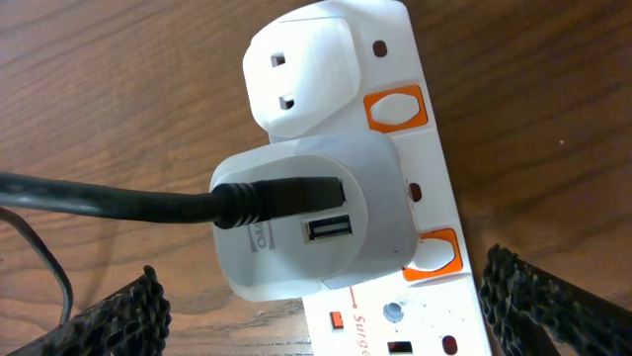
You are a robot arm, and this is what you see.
Between the socket near [425, 316] and the surface at [52, 156], the one that comes first in depth is the socket near [425, 316].
The distance between the camera and the white adapter near [316, 222] comes out to 9.2 cm.
The z-distance from the camera to the surface at [99, 267] is 21.0 cm.
When the surface at [535, 224] and the surface at [42, 30] are compared by camera distance, the farther is the surface at [42, 30].
The surface at [430, 152] has a depth from the camera of 11.6 cm.
